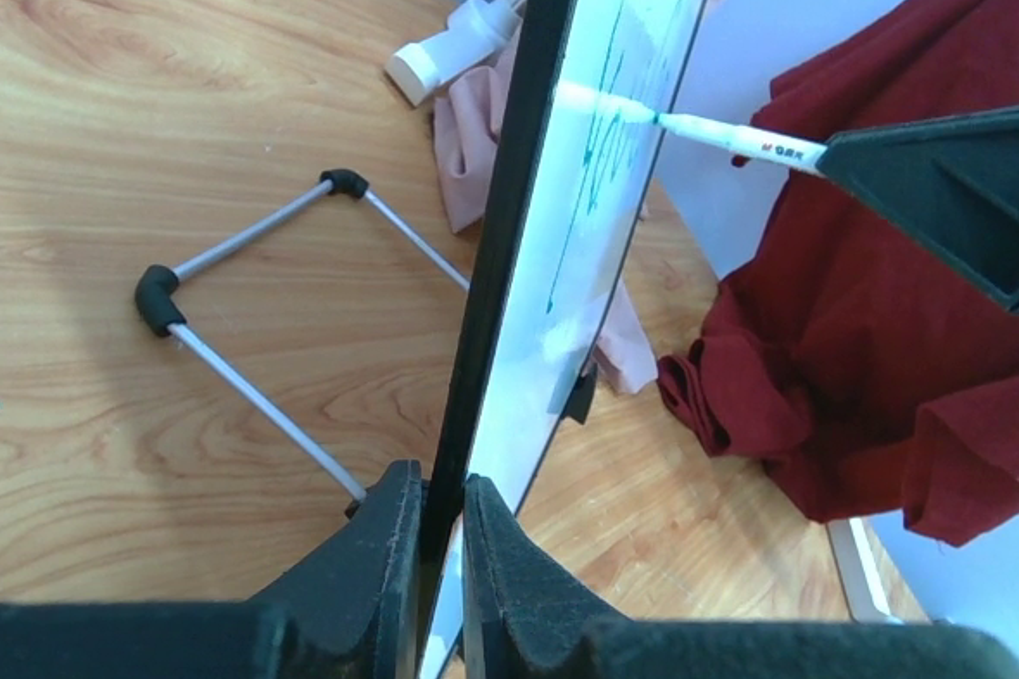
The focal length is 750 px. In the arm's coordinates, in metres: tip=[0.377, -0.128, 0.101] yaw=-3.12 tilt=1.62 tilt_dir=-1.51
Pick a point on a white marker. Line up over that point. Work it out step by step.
White marker: at (750, 142)
Spot straight below the gripper: (441, 485)
Offset right in the picture ≈ 0.093 m
Offset up in the picture ≈ 0.170 m
Picture right, in the arm's axes = (cos(yaw), sin(yaw)) = (cos(-3.12), sin(-3.12)) = (-1.000, -0.022)
Picture up, in the arm's axes = (-sin(yaw), cos(yaw)) = (0.022, -1.000)
Move = offset right × picture right + offset up × picture up = 0.093 × (-1.000, -0.022) + 0.170 × (0.022, -1.000) = (-0.089, -0.172) m
New position = tip + move = (0.377, -0.128) + (-0.089, -0.172) = (0.288, -0.300) m
Length of the move = √((-0.089)² + (-0.172)²) = 0.194 m
Lined up to begin with (within 0.02 m)? 0.194 ≥ 0.02, so no
